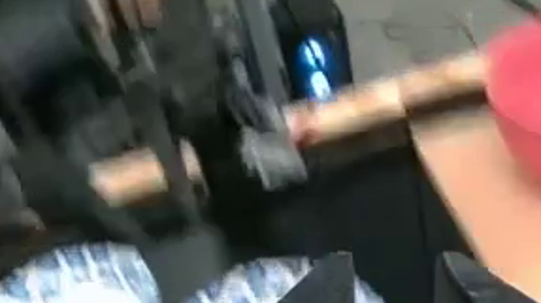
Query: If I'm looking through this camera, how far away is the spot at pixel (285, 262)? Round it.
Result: Close to 59 centimetres.
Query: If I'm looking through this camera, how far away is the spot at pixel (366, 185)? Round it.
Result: Close to 66 centimetres.
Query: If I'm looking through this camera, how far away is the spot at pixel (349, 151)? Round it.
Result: Close to 71 centimetres.
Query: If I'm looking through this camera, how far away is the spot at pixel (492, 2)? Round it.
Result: Close to 286 centimetres.
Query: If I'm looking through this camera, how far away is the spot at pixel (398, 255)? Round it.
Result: Close to 56 centimetres.
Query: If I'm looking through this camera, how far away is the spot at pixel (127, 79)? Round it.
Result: Close to 38 centimetres.
